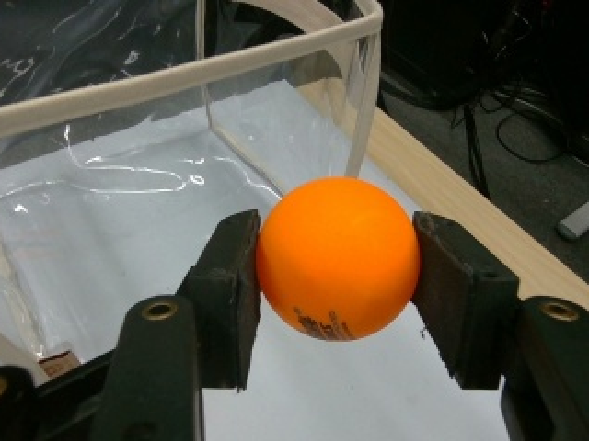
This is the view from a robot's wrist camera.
Input: Compare pixel (x=28, y=265) with pixel (x=162, y=353): which one is closer to the camera?
Output: pixel (x=162, y=353)
Input: Pixel (x=376, y=232) or pixel (x=275, y=193): which one is nearer the camera?
Output: pixel (x=376, y=232)
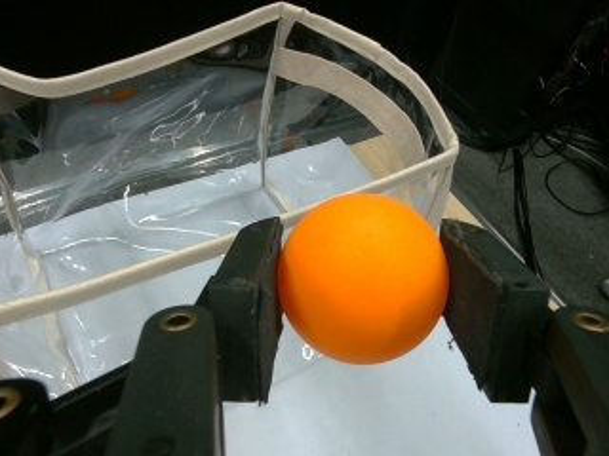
Input: Compare pixel (x=383, y=137) with pixel (x=545, y=38): which one is closer to the camera?
Output: pixel (x=383, y=137)
Input: Pixel (x=368, y=289) or pixel (x=484, y=196): which one is nearer the camera?
Output: pixel (x=368, y=289)
